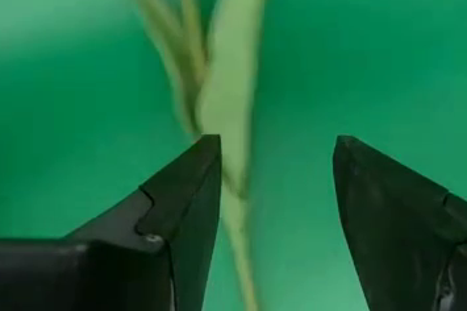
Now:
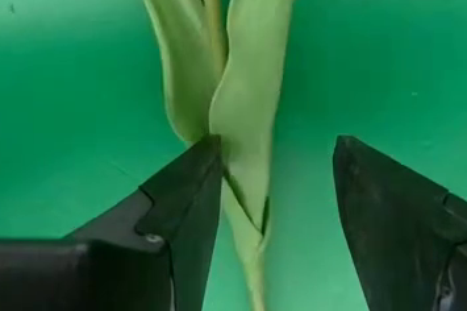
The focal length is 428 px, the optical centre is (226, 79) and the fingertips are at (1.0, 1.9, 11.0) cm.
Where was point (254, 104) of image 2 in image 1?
[233, 104]
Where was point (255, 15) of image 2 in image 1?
[227, 41]
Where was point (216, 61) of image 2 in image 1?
[200, 67]
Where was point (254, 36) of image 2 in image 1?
[227, 57]
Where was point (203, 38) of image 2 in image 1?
[191, 52]
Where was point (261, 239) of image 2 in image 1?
[243, 206]
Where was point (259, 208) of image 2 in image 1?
[239, 178]
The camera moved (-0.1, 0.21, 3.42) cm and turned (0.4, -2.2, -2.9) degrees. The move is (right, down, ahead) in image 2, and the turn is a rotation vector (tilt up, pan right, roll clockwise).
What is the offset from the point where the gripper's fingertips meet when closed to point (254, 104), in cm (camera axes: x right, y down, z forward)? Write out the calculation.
In image 1: (233, 104)
Lens distortion: small
Without the rotation = (233, 104) rotated by (-0.4, 2.2, 2.9) degrees = (248, 108)
Parallax in x = 248 − 254 = -6 px, too small to triangulate
Estimated depth ≈ 11.9 cm
Right of the camera = (x − centre x) × depth ÷ focal length = (254 − 226) × 11.9 ÷ 428 = 0.8 cm
Down from the camera = (y − centre y) × depth ÷ focal length = (104 − 79) × 11.9 ÷ 428 = 0.7 cm
From the fingertips = (right, down, depth) − fingertips = (0.8, 0.7, 11.9) − (1.0, 1.9, 11.0) = (-0.2, -1.2, 0.9) cm
Between the fingers? maybe
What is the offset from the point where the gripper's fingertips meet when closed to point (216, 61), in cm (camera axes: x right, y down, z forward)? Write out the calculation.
In image 1: (200, 67)
Lens distortion: small
Without the rotation = (200, 67) rotated by (-0.4, 2.2, 2.9) degrees = (217, 69)
Parallax in y = 69 − 61 = 8 px, too small to triangulate
Estimated depth ≈ 11.9 cm
Right of the camera = (x − centre x) × depth ÷ focal length = (216 − 226) × 11.9 ÷ 428 = -0.3 cm
Down from the camera = (y − centre y) × depth ÷ focal length = (61 − 79) × 11.9 ÷ 428 = -0.5 cm
From the fingertips = (right, down, depth) − fingertips = (-0.3, -0.5, 11.9) − (1.0, 1.9, 11.0) = (-1.3, -2.4, 0.9) cm
Between the fingers? no
